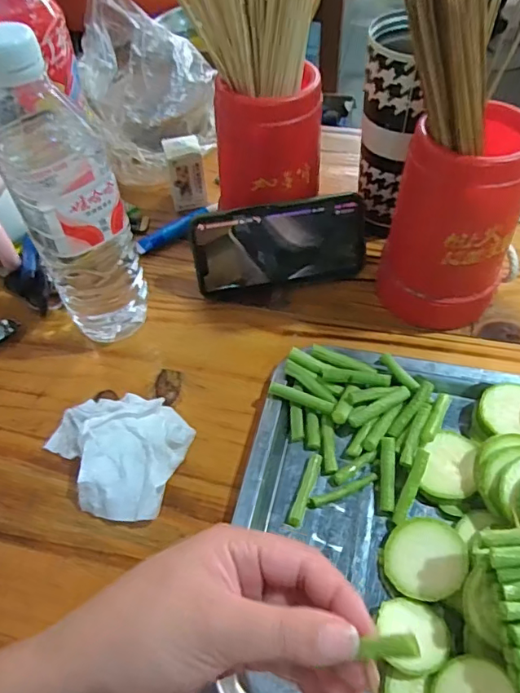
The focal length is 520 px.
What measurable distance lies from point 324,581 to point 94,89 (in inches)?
20.07

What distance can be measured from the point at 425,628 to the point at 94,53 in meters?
0.579

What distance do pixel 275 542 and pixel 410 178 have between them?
0.874 ft

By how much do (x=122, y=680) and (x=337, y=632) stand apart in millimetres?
84

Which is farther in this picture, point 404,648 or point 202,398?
point 202,398

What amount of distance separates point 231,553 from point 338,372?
0.620 ft

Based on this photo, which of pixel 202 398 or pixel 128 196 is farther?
pixel 128 196

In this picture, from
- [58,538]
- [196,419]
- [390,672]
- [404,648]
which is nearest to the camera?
[404,648]

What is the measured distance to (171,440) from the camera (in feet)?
1.172

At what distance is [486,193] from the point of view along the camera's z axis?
0.329m

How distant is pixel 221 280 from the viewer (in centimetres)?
44.4

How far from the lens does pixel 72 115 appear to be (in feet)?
1.005

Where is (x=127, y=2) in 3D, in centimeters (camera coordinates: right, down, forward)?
(-13.7, -35.5, 53.6)

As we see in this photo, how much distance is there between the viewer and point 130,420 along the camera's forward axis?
0.362 metres

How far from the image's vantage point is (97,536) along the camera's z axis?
1.113ft

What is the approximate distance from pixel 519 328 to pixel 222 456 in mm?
261

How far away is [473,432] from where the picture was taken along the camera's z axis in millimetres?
363

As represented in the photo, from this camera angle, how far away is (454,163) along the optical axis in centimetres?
32.7

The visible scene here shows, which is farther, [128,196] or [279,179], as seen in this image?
[128,196]

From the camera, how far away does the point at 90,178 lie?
32.6cm

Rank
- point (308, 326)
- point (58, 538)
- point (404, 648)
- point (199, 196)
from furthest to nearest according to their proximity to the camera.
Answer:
1. point (199, 196)
2. point (308, 326)
3. point (58, 538)
4. point (404, 648)

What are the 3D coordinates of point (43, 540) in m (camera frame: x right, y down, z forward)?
(-0.141, 0.126, 0.338)

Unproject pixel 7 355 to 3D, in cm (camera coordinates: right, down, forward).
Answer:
(-20.8, 0.8, 42.9)
